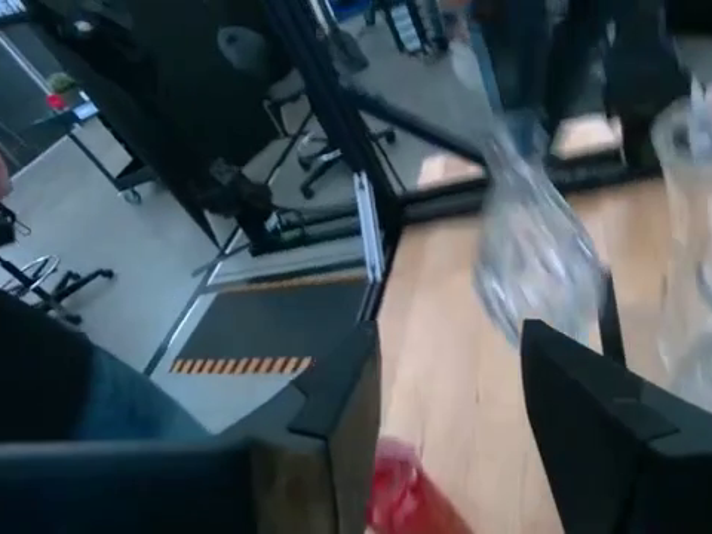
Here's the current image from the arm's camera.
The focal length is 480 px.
How far into the scene is the spot at [353, 116], counting from the camera? Answer in a sentence.
Answer: The camera sees the spot at [353, 116] at a depth of 25.2 inches.
What is the distance between the camera and the spot at [155, 427]? Answer in a sentence.
Answer: In this image, the depth of the spot at [155, 427] is roughly 30.6 inches.
Let me know whether the spot at [638, 190] is farther from the camera than 13 inches. Write 1 for yes and 0 for no.
Answer: 1
